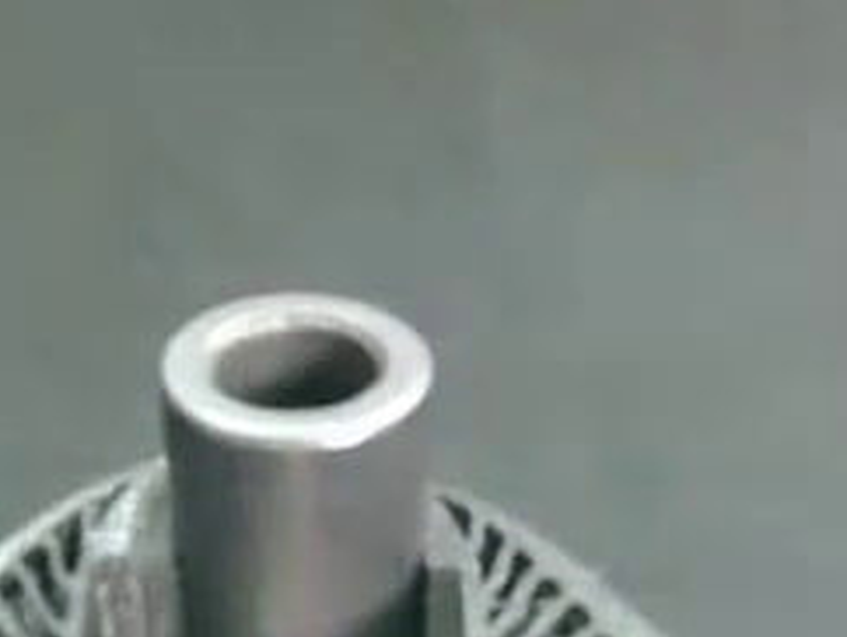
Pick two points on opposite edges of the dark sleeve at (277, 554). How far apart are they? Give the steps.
True size ≈ 1.9 cm
Opposite edges: (173, 554), (425, 554)
Size in the image = 425 - 173 = 252 px
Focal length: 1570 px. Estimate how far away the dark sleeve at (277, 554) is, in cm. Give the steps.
Distance from the camera = focal length × true size / size in the image = 1570 × 1.9 / 252 = 11.8 cm
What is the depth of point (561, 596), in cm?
11.5
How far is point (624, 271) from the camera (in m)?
0.281
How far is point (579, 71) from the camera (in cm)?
30.0
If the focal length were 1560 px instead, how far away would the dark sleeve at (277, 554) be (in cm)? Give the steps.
Distance from the camera = focal length × true size / size in the image = 1560 × 1.9 / 252 = 11.8 cm
